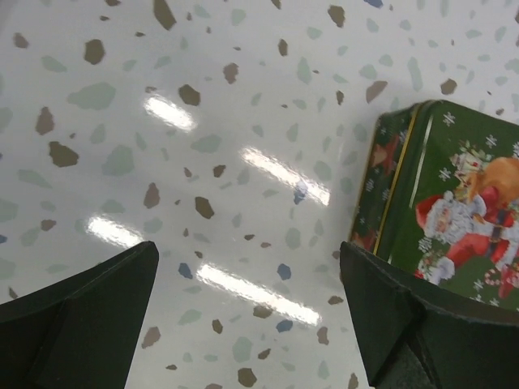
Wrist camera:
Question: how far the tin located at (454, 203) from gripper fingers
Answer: 17.8 cm.

